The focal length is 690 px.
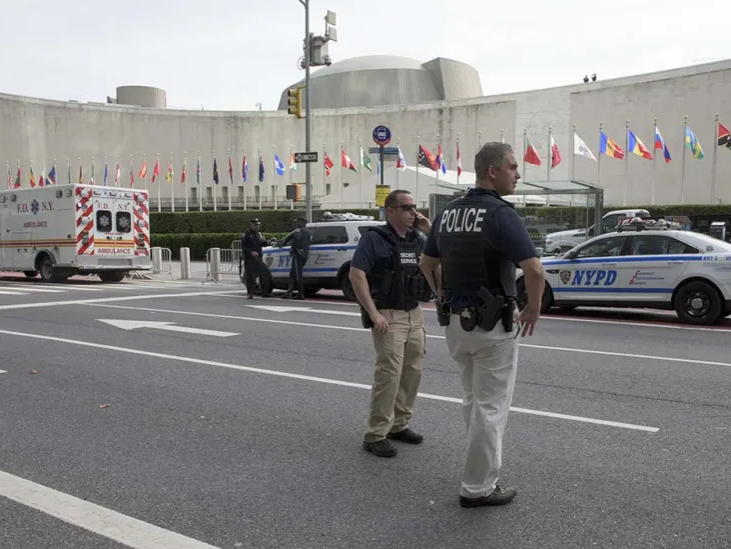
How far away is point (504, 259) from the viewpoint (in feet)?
11.7

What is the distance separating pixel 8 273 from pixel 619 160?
39923mm

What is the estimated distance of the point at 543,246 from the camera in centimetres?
1749

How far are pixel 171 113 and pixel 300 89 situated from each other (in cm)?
5408

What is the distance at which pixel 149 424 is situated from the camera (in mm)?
5353

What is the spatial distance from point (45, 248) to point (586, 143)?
144 ft

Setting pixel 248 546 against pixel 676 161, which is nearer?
pixel 248 546

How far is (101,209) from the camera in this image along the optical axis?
1958 cm

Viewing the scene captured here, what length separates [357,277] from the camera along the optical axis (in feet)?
14.7

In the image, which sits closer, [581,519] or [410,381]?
[581,519]

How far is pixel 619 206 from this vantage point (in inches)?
1485

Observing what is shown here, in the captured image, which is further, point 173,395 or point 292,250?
point 292,250

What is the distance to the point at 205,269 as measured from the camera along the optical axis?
86.2 feet

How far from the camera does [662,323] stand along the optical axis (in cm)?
1107

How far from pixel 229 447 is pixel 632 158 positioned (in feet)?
158

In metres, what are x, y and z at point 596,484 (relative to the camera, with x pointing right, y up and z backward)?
(1.34, -1.22, -3.97)

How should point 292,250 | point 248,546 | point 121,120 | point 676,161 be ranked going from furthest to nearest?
point 121,120 → point 676,161 → point 292,250 → point 248,546

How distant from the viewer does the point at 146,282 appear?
68.7ft

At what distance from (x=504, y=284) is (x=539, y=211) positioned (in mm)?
15184

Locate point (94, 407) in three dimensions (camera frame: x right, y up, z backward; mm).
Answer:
(-2296, -1125, -5873)

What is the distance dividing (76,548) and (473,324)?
2.20 m

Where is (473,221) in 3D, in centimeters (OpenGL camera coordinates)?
(56, 27, -353)

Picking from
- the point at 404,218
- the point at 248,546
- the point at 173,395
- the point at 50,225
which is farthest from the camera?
the point at 50,225
